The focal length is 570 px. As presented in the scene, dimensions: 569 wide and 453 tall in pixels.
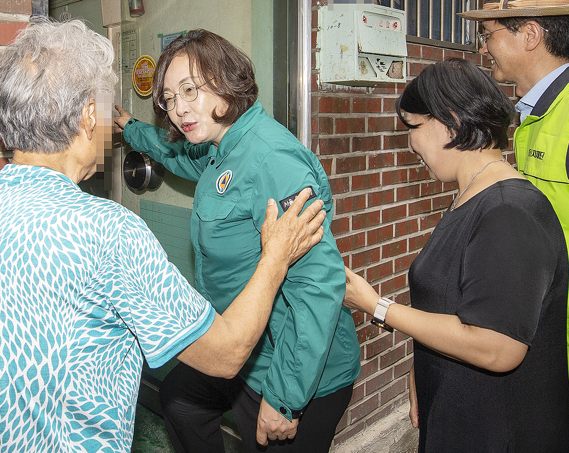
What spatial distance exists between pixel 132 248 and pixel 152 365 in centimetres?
24

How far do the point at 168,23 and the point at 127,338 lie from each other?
2563 millimetres

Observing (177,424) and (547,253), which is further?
(177,424)

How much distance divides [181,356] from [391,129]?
86.8 inches

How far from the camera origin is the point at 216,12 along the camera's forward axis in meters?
3.04

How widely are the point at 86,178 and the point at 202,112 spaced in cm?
63

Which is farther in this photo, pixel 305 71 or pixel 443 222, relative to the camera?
pixel 305 71

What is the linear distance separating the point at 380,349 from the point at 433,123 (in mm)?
1840

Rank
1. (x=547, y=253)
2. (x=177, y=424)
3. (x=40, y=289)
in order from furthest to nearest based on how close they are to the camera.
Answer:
1. (x=177, y=424)
2. (x=547, y=253)
3. (x=40, y=289)

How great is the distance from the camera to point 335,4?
8.40 feet

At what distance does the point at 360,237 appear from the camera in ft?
9.79

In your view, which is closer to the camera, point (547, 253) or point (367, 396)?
point (547, 253)

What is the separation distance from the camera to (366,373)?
316 cm

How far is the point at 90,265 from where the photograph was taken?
1141mm

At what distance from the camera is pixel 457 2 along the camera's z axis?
3669 mm

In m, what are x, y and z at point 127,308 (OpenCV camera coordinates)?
(-0.33, 0.17, 1.19)

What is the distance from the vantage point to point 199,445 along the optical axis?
8.10 feet

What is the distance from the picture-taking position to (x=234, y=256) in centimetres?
185

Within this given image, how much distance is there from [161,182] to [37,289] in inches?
95.3

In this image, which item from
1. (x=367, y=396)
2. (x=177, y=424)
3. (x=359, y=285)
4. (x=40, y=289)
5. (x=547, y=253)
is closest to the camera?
(x=40, y=289)

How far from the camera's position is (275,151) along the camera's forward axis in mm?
1746

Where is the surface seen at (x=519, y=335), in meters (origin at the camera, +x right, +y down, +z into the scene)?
(0.58, 0.27, 1.47)

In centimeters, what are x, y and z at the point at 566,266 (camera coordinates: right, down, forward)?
(78, 11, 162)
